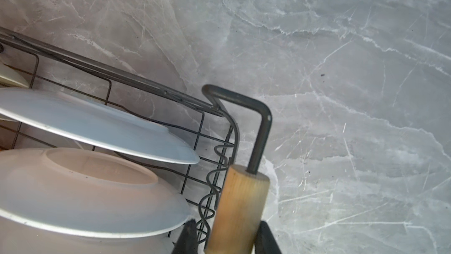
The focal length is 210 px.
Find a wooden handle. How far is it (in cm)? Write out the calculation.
Pixel: (245, 188)
Edges: (211, 232), (253, 244)
Span in pixels = sqrt((253 - 211)^2 + (244 - 232)^2) = 44 px
Real span: about 1.6 cm
Depth = focal length * real span / span in pixels = 210 * 1.6 / 44 = 7.6 cm
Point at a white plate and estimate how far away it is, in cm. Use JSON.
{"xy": [19, 175], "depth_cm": 15.2}
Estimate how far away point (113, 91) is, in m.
0.308
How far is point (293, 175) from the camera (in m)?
0.271
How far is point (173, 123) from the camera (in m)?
0.294
